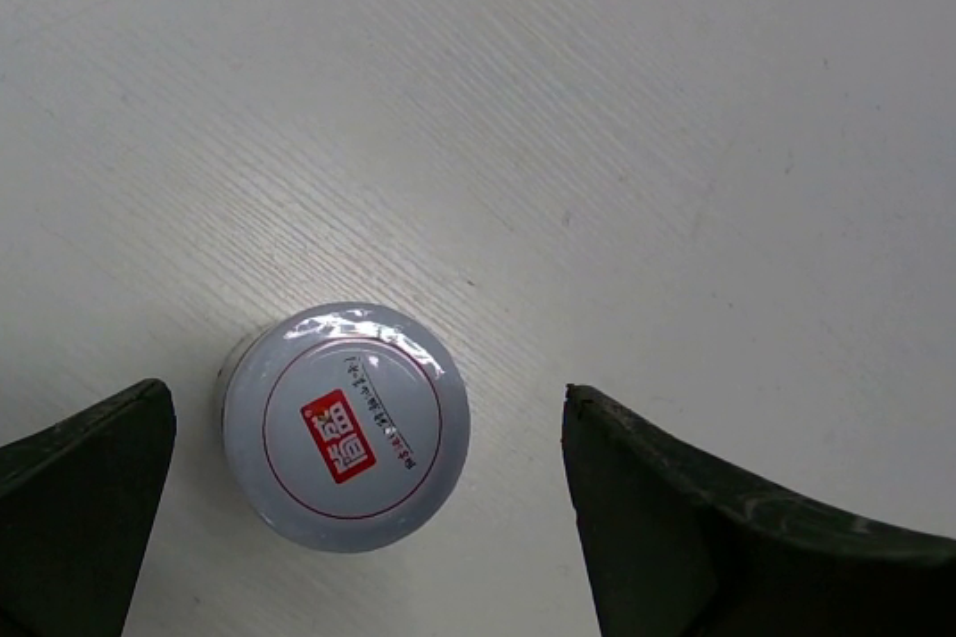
[request] Could you tell me whether the small round container would fit into a gap 0.04 m wide? Return a boolean.
[reply] False
[request] Let me know the depth of the small round container. Roughly is fine.
[reply] That's 0.17 m.
